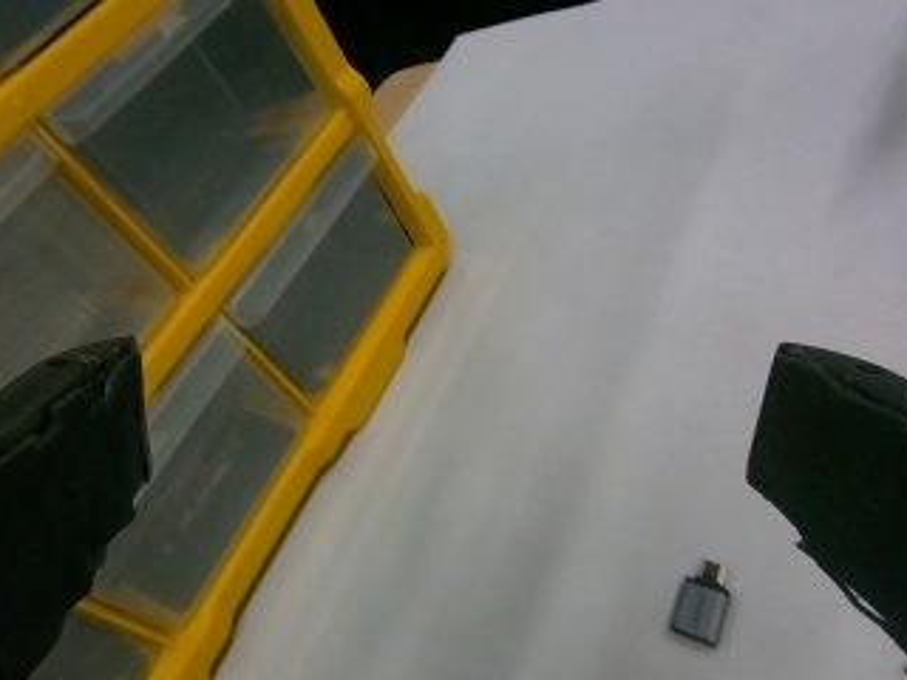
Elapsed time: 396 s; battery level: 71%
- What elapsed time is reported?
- The reported elapsed time is 396 s.
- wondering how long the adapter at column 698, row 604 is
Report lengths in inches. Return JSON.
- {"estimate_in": 1.0}
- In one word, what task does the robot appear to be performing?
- Grasping
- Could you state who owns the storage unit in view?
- The owner cannot be determined from the photo.
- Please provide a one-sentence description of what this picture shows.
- Two dark gripper fingers are seen over a white surface that holds a small grey adapter and a yellow-framed organizer with translucent drawers.
